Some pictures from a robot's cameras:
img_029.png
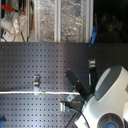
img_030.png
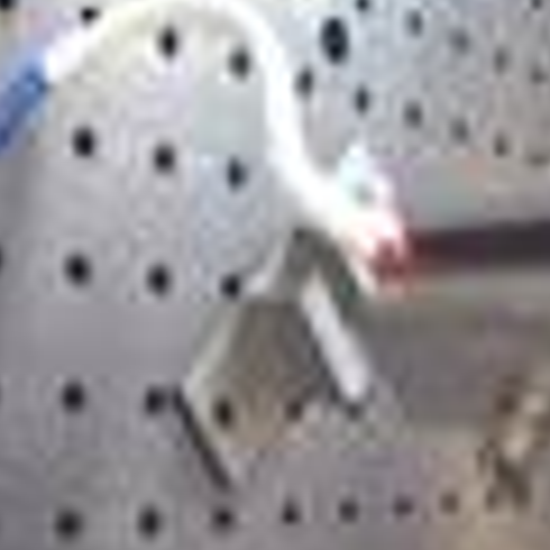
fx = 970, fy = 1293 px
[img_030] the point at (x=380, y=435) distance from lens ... 31.9cm.
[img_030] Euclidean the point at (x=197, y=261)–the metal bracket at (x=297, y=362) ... 3.6cm.
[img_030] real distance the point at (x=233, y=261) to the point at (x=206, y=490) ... 5.1cm.
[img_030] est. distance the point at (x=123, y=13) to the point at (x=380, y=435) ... 14.5cm.
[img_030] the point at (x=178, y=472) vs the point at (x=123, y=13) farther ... The point at (x=178, y=472).
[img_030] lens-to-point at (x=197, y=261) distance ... 27.3cm.
